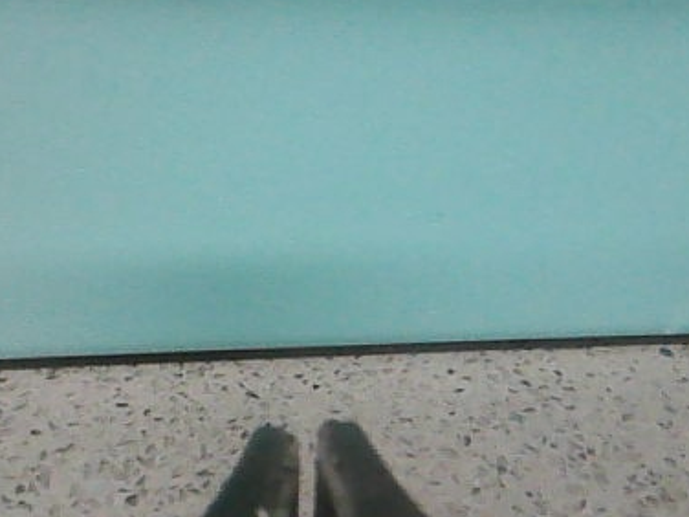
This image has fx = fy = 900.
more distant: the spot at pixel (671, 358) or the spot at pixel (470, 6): the spot at pixel (671, 358)
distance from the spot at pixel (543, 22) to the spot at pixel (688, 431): 10 cm
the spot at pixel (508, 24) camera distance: 16 cm
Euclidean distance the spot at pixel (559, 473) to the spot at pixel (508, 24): 9 cm
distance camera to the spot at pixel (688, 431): 20 cm
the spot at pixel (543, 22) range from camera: 16 cm
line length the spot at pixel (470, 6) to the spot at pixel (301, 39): 3 cm
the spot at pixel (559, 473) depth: 18 cm
